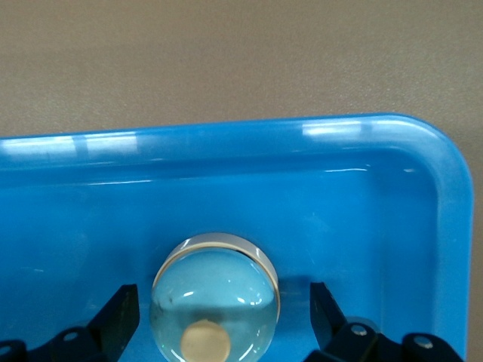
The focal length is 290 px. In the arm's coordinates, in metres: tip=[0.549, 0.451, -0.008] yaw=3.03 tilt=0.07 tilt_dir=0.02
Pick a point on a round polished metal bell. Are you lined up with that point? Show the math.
Round polished metal bell: at (215, 297)
Going straight down, the gripper lands at: (224, 288)
Gap right in the picture ≈ 0.003 m
Gap up in the picture ≈ 0.018 m (as if seen from straight overhead; perspective puts the point's pixel below the landing spot)
Picture right, in the arm's axes = (cos(yaw), sin(yaw)) = (cos(3.03), sin(3.03)) = (-0.994, 0.111)
Picture up, in the arm's axes = (-sin(yaw), cos(yaw)) = (-0.111, -0.994)
Move = gap right × picture right + gap up × picture up = 0.003 × (-0.994, 0.111) + 0.018 × (-0.111, -0.994) = (-0.005, -0.018) m
Goal = tip + move = (0.549, 0.451) + (-0.005, -0.018) = (0.544, 0.433) m
Distance to move = √((-0.005)² + (-0.018)²) = 0.019 m
Lined up (within 0.02 m)? 0.019 < 0.02, so yes
